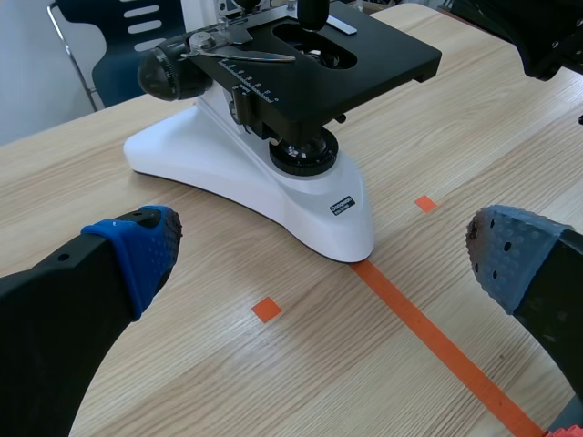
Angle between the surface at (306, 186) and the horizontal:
48°
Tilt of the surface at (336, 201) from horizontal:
19°
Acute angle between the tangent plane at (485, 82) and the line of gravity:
90°
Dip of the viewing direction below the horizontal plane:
52°
